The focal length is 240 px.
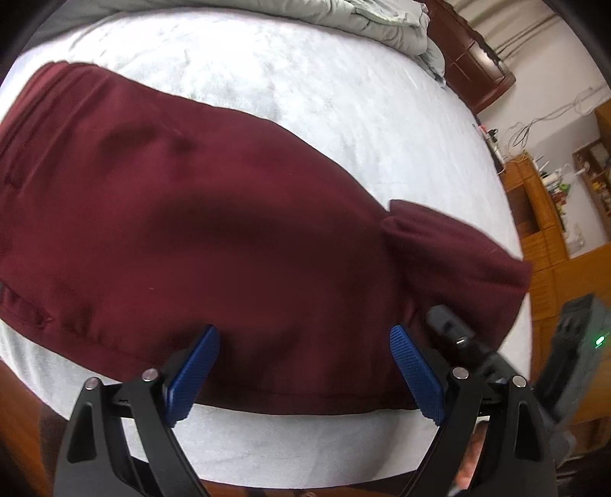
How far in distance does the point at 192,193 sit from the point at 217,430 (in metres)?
0.159

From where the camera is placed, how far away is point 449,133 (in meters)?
0.570

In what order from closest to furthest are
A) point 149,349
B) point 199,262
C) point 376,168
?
1. point 149,349
2. point 199,262
3. point 376,168

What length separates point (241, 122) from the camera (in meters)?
0.172

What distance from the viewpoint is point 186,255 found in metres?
0.129

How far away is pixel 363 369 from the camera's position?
160 mm

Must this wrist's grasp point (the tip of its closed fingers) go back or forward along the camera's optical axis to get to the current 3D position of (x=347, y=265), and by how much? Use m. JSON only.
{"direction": "forward", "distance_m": 0.045}

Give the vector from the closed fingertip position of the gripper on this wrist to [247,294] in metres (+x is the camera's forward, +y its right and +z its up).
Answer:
(0.006, -0.034, 0.015)

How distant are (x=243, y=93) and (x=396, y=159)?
240 mm

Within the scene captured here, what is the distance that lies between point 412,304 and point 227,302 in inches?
6.23

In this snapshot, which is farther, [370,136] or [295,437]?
[370,136]

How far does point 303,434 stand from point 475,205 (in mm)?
577

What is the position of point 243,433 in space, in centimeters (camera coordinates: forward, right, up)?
(13.1, -4.4, -12.4)

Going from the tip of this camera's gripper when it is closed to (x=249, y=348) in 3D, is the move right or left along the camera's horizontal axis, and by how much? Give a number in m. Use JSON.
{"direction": "left", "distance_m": 0.032}

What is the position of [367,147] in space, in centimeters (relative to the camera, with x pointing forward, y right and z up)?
(28.9, 8.5, 15.3)

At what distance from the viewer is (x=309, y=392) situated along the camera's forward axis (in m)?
0.139

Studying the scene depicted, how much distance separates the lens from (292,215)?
0.159 m

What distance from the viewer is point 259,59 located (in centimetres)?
24.5

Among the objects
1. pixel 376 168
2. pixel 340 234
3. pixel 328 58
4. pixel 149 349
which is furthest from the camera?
pixel 328 58

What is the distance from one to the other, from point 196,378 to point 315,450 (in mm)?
140

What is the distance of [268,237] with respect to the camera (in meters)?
0.151

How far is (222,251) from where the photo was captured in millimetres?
138

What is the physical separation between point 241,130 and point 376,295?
0.174 meters

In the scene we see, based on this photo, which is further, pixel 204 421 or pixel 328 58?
pixel 328 58

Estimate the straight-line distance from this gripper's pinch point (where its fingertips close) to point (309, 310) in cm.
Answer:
2.2

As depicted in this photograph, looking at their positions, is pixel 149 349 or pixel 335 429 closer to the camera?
pixel 149 349

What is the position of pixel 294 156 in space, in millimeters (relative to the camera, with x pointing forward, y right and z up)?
(180, -8, 84)
